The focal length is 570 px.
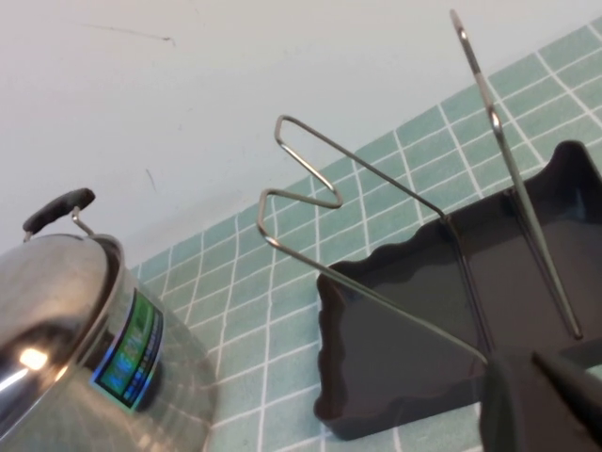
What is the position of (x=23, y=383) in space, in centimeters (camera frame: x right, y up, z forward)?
(-14.7, -7.7, 30.7)

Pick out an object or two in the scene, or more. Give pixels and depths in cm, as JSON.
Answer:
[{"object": "rack", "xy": [404, 349], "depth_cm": 38.8}]

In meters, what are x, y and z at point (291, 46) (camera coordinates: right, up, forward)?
(-0.007, 0.184, 0.549)

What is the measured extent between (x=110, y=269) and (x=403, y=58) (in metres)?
0.351

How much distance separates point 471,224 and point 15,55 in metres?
0.445

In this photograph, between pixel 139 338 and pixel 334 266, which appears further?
pixel 334 266

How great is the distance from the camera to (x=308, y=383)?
1.337 feet

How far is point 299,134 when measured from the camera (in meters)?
0.608

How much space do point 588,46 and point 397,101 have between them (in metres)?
0.179

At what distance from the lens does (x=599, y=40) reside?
52.5 centimetres

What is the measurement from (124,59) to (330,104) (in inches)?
8.11

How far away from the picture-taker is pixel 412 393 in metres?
0.360

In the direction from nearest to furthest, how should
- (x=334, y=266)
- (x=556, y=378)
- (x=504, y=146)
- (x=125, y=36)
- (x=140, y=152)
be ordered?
1. (x=556, y=378)
2. (x=504, y=146)
3. (x=334, y=266)
4. (x=125, y=36)
5. (x=140, y=152)

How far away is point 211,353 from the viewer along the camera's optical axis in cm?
49.3

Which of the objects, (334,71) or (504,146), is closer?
(504,146)

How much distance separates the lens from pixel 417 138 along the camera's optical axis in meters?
0.571

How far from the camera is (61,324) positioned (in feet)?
1.093

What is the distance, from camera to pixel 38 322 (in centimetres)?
33.3
